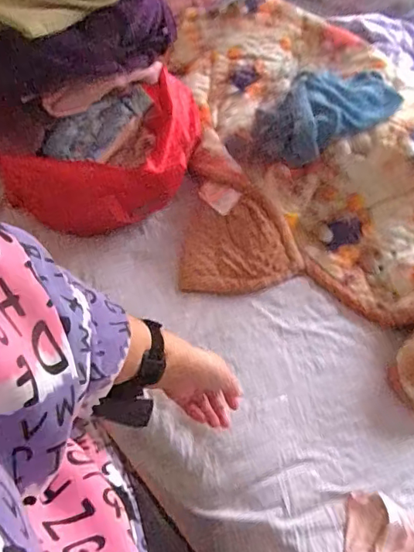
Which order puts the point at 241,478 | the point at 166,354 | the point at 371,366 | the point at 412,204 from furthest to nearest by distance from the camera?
the point at 412,204 > the point at 371,366 > the point at 241,478 > the point at 166,354

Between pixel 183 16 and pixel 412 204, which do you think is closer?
pixel 412 204

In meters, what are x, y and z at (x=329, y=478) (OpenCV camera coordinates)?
(0.207, 0.350, 0.884)

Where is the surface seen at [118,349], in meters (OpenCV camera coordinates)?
(-0.080, 0.065, 0.438)

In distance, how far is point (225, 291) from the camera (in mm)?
1091

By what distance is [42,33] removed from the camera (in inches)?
34.32

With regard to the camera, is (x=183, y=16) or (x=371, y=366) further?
(x=183, y=16)

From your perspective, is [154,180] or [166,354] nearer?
[166,354]

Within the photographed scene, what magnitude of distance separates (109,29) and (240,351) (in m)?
0.676

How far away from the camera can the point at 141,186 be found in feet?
3.545

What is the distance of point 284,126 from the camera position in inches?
45.06

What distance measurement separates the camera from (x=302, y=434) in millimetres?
921

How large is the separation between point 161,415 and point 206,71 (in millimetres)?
971

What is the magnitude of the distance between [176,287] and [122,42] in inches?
20.17

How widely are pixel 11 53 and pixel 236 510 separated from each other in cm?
92.4

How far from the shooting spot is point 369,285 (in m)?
1.087

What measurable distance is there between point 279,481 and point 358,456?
6.11 inches

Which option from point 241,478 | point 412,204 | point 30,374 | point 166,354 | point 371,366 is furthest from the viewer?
point 412,204

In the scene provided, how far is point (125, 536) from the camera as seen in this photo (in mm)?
326

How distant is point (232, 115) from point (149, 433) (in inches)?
34.35

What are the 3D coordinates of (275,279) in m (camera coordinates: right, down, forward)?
(0.144, 0.005, 1.095)

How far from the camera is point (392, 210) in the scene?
3.674 feet

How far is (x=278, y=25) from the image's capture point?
1.430m
